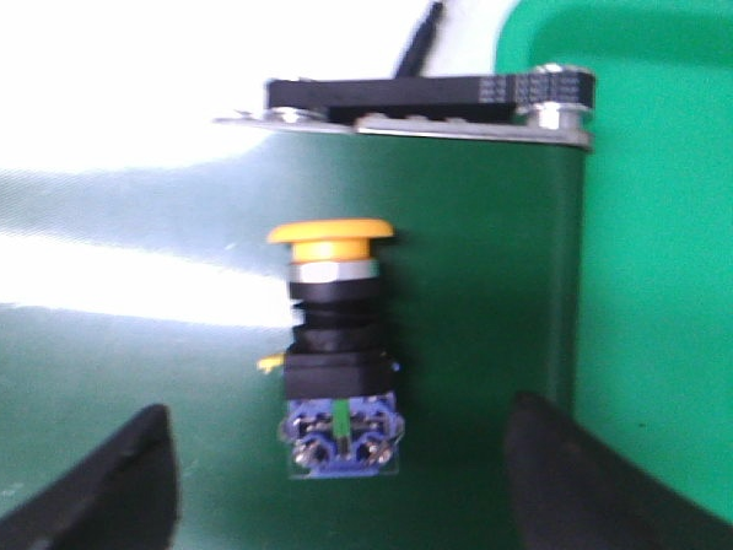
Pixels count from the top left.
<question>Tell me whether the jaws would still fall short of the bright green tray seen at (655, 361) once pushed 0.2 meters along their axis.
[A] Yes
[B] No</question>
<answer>[B]</answer>
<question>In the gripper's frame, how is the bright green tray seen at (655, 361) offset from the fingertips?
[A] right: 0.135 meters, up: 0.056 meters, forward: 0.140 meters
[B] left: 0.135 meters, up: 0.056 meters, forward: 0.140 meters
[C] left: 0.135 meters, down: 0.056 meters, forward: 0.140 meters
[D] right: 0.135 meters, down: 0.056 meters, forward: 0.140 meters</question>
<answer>[D]</answer>
